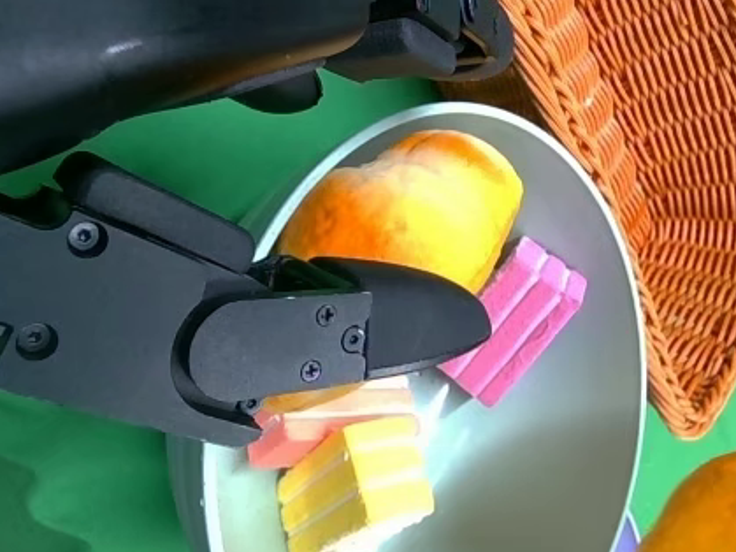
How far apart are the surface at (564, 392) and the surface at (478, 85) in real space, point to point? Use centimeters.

14.0 centimeters.

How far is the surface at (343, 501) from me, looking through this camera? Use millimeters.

235 millimeters.

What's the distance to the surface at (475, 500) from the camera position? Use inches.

12.1 inches.

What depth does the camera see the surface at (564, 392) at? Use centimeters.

30.8 centimeters.

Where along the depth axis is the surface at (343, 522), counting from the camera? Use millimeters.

234 millimeters.

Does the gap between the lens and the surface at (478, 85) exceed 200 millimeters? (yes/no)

Yes.

